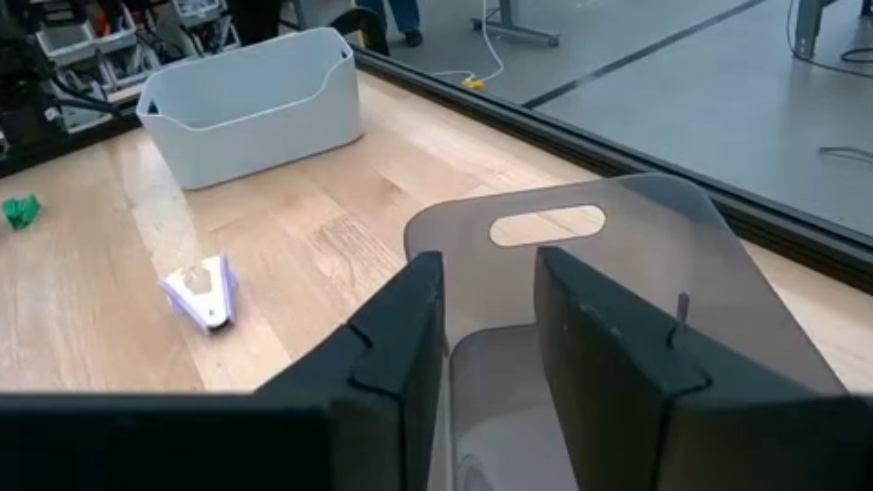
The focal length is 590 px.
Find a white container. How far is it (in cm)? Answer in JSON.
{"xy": [288, 122], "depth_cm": 52.3}
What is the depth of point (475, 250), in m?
0.289
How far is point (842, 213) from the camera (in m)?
1.589
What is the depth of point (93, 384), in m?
0.341
